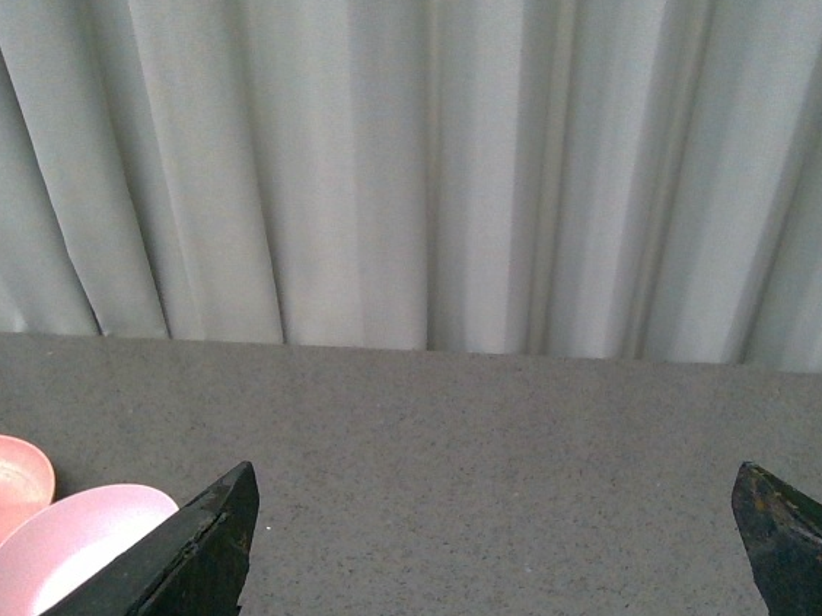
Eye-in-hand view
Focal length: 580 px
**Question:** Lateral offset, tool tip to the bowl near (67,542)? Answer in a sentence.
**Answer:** The arm's lateral step to align the jaws with the bowl near (67,542) is 27.9 centimeters left.

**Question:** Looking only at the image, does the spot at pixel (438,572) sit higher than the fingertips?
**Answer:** No.

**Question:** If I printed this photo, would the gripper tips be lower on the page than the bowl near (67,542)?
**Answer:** No.

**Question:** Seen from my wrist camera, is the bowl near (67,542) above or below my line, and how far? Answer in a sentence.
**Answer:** Relative to where the jaws point in the wrist view, the bowl near (67,542) is 26.7 centimeters down.

